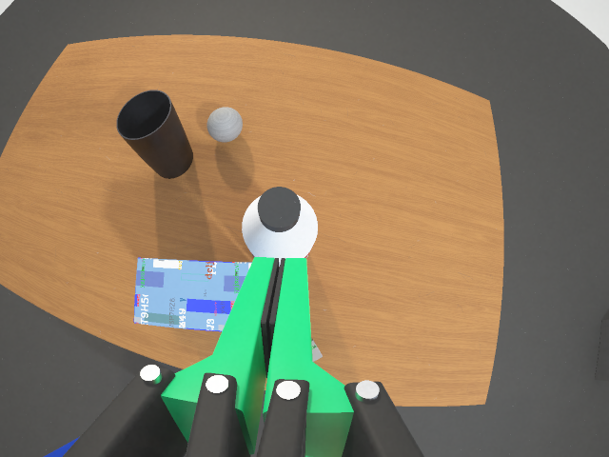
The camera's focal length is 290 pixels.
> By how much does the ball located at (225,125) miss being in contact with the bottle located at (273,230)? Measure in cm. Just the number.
13.0
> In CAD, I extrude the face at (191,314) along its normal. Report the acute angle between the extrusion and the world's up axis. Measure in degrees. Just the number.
0
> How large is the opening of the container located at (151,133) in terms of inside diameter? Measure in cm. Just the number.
6.7
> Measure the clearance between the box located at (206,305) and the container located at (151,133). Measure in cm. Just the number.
13.5
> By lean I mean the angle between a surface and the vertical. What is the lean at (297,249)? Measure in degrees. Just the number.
30
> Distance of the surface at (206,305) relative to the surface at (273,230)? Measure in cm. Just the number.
7.3
